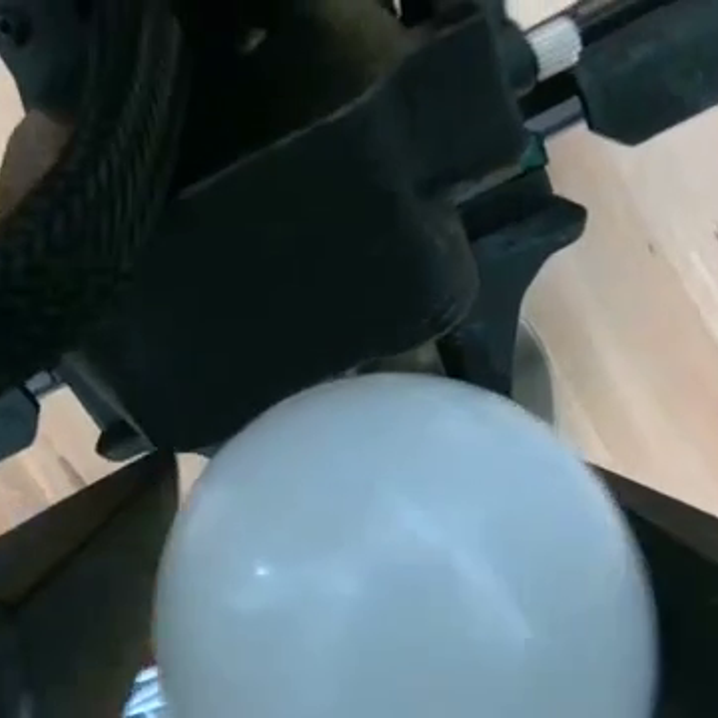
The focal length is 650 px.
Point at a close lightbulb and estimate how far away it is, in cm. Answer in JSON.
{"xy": [401, 549], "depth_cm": 7.1}
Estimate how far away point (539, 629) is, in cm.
6.9
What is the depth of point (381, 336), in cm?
7.3
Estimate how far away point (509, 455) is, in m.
0.074
